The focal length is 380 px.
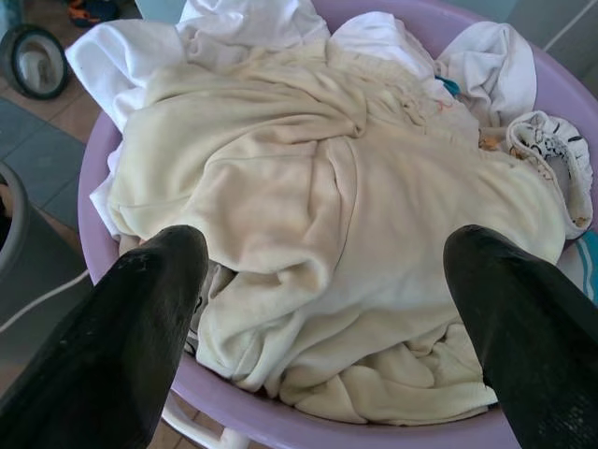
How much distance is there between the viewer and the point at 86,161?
219 mm

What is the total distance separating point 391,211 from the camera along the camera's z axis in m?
0.184

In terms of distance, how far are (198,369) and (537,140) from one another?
0.872 ft

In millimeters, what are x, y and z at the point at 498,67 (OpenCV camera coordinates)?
(149, -119, 285)

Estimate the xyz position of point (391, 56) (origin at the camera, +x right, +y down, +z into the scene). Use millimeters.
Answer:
(67, -126, 283)

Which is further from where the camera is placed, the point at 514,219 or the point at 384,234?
the point at 514,219

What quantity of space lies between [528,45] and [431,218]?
18.0 centimetres

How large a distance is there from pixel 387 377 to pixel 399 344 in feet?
0.058

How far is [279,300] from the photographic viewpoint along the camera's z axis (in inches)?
5.89

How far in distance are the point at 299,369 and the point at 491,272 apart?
0.403 feet

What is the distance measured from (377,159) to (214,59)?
0.133 m

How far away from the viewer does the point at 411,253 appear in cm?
18.4

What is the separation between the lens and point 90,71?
210 mm

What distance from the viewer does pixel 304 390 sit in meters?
0.180

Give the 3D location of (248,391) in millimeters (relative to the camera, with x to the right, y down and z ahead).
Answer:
(-24, 75, 169)

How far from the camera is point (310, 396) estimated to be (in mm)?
177

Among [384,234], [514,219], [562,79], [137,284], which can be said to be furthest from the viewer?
[562,79]

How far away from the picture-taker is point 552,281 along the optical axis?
68 mm

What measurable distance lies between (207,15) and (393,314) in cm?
22.9

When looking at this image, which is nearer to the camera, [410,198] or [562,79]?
[410,198]

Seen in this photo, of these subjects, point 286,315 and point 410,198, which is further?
point 410,198

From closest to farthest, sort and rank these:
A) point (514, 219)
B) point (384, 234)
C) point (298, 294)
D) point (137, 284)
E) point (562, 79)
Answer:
point (137, 284) < point (298, 294) < point (384, 234) < point (514, 219) < point (562, 79)

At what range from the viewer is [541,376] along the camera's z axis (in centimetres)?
6.4
